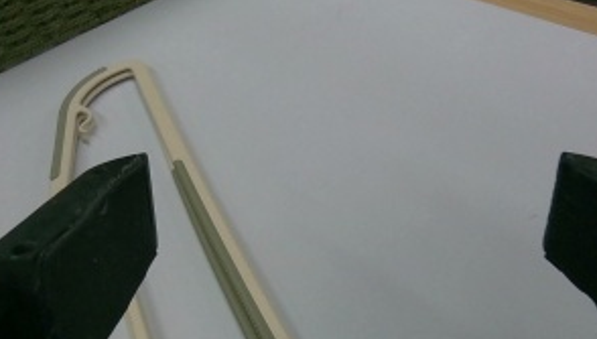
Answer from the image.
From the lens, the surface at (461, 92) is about 32.8 centimetres away.
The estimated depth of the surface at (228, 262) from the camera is 24.3 centimetres.
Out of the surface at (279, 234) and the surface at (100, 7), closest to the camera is the surface at (279, 234).
